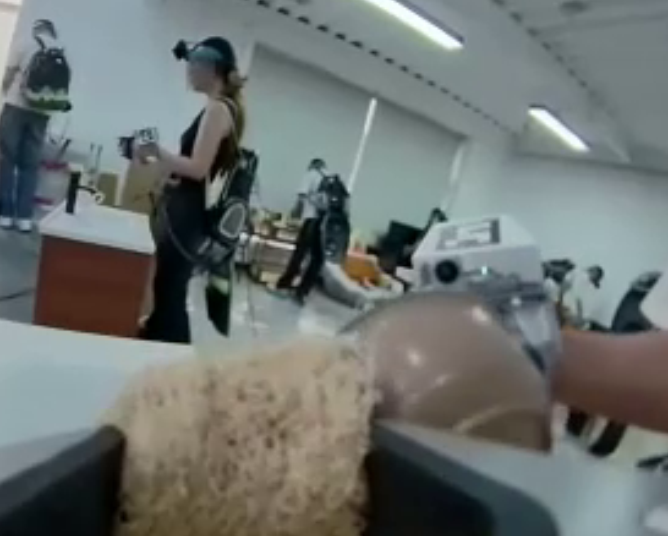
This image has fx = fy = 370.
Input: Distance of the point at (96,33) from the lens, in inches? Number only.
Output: 103.3
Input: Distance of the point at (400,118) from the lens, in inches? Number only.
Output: 185.9
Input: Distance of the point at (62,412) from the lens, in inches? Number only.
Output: 13.5
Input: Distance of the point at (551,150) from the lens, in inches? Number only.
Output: 195.1
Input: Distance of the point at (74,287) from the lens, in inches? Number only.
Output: 41.8
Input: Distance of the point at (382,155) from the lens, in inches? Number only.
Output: 187.3
